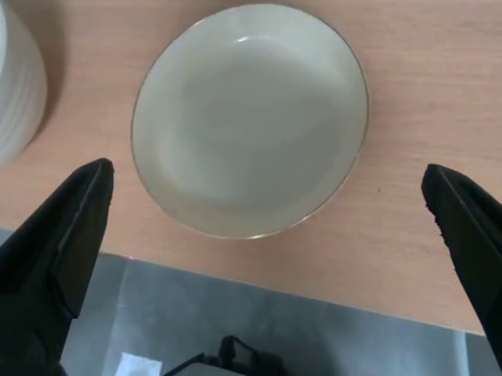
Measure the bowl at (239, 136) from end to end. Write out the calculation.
Physical size ≈ 15.1 cm
Endpoints: (182, 222), (318, 19)
Size in pixels = sqrt((318 - 182)^2 + (222 - 19)^2) = 244 px
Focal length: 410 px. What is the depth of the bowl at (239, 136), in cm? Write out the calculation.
Depth = focal length * physical size / size in pixels = 410 * 15.1 / 244 = 25.4 cm
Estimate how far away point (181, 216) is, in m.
0.256
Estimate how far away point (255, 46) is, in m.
0.274
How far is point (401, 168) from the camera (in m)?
0.240
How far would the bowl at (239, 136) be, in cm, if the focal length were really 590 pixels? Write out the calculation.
Depth = focal length * physical size / size in pixels = 590 * 15.1 / 244 = 36.5 cm
